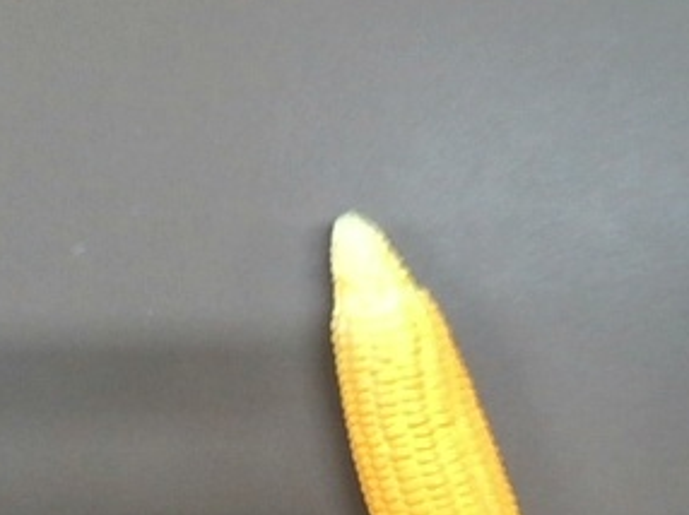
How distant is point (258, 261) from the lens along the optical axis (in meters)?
0.329

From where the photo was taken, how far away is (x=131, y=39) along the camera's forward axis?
0.330 metres

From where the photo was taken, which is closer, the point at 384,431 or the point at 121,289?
the point at 384,431

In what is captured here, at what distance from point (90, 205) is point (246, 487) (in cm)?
11.4

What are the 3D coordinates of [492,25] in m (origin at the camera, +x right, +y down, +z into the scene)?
(0.051, -0.079, 0.330)

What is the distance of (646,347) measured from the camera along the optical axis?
0.328m

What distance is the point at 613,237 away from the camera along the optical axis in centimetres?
32.8

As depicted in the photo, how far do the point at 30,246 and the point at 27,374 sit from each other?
4.5 centimetres

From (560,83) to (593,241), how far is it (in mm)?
56

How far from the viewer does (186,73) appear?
330mm

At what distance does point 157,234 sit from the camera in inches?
12.96

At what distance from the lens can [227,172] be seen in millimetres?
329

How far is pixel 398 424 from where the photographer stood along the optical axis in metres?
0.289

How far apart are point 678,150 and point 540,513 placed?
13.6 centimetres

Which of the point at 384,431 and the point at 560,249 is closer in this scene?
the point at 384,431

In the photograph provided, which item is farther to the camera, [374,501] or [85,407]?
[85,407]

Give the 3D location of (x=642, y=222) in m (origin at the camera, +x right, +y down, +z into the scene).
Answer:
(0.103, -0.012, 0.328)

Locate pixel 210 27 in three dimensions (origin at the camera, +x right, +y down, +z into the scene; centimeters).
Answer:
(-4.6, -7.8, 33.0)

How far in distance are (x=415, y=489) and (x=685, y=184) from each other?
143 mm

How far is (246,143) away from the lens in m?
0.330

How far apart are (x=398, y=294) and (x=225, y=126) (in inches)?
3.48
